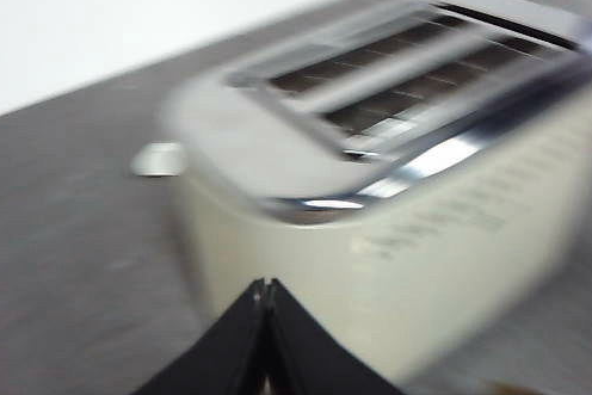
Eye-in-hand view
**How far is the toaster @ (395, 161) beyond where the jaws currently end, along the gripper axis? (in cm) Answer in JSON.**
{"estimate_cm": 10.1}

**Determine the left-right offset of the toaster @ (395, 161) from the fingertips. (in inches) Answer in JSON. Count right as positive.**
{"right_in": 2.1}

